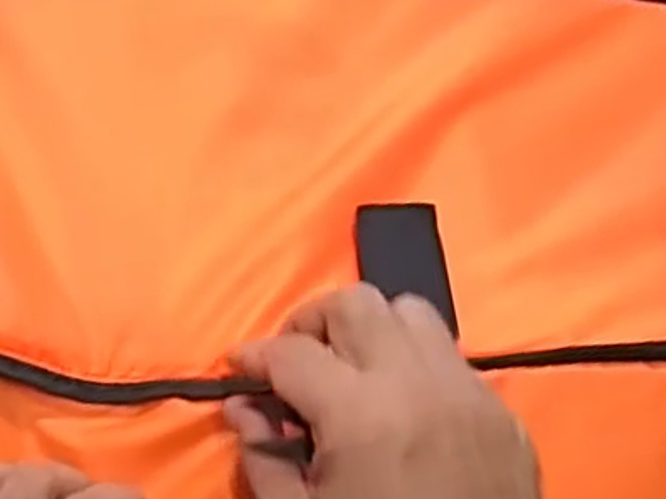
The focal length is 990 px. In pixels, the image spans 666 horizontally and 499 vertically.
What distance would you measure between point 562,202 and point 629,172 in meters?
0.042

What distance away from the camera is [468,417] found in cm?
37.1

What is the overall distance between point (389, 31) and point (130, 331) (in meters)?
0.227

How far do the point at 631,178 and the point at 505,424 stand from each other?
198 mm

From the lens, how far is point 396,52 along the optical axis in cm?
55.8

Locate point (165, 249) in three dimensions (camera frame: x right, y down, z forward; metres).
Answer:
(-0.083, 0.000, 0.486)

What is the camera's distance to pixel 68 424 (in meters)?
0.438

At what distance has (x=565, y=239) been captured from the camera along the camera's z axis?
1.667 ft

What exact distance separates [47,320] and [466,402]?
192 millimetres

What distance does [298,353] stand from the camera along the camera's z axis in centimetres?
38.4

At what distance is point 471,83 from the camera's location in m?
0.554

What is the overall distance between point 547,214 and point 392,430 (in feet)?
0.644

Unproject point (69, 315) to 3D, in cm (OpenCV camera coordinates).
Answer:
(-12.3, 3.1, 45.4)

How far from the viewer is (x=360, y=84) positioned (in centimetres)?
54.3

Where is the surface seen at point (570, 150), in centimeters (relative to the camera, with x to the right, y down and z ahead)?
(11.3, -5.0, 54.2)

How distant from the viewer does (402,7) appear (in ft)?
1.905

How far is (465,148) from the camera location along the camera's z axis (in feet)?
1.738

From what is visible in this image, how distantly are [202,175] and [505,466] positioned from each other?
0.705 ft
